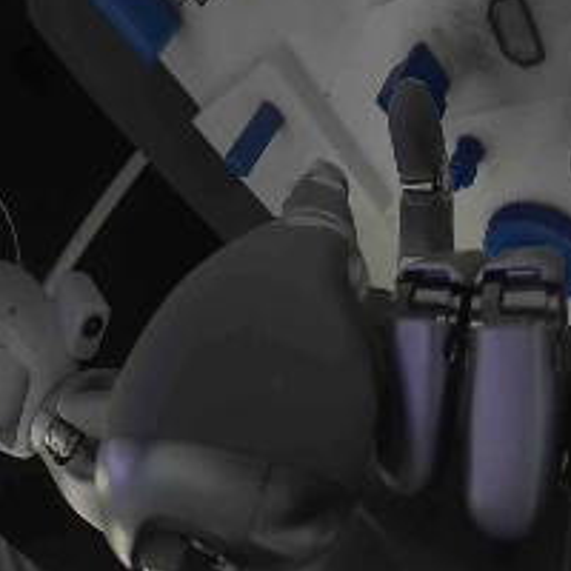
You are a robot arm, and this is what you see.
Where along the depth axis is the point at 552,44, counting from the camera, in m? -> 0.088 meters
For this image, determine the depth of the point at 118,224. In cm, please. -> 135.4 centimeters
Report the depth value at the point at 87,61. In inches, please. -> 17.4 inches
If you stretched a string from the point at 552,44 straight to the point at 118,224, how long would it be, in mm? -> 1446 millimeters
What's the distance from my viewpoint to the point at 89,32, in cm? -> 36.9 centimeters
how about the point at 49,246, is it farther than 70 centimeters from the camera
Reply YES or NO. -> YES
